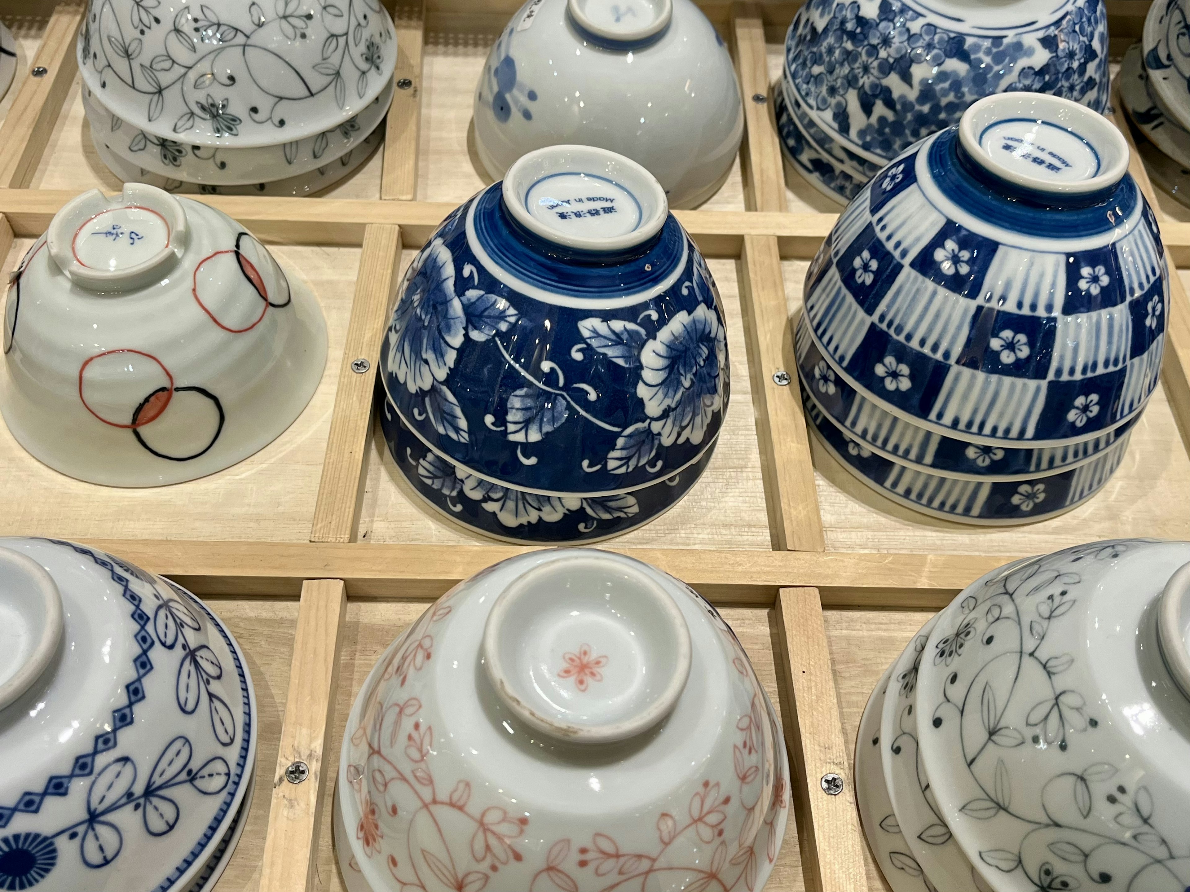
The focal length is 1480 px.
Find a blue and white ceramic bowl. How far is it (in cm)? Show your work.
Position in the image: (563, 339)
Opposite edges: (552, 150), (556, 539)
Size in pixels = √((556 − 552)² + (539 − 150)²) = 389 px
Physical size ≈ 12.1 cm
Depth = focal length × physical size / size in pixels = 1480 × 12.1 / 389 = 46.0 cm
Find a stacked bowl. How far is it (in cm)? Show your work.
Position in the image: (990, 317)
Opposite edges: (919, 509), (1065, 103)
Size in pixels = √((1065 − 919)² + (509 − 103)²) = 431 px
Physical size ≈ 14.0 cm
Depth = focal length × physical size / size in pixels = 1480 × 14.0 / 431 = 48.1 cm
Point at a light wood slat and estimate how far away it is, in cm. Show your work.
Position in the image: (467, 560)
Opposite edges: (95, 546), (1009, 560)
Size in pixels = √((1009 − 95)² + (560 − 546)²) = 914 px
Physical size ≈ 30.0 cm
Depth = focal length × physical size / size in pixels = 1480 × 30.0 / 914 = 48.6 cm
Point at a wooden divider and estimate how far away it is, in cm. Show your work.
Position in the image: (357, 388)
Opposite edges: (331, 540), (386, 224)
Size in pixels = √((386 − 331)² + (540 − 224)²) = 321 px
Physical size ≈ 11.4 cm
Depth = focal length × physical size / size in pixels = 1480 × 11.4 / 321 = 52.6 cm
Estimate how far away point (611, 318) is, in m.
0.45
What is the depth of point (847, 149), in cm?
58.1
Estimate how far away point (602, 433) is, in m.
0.46
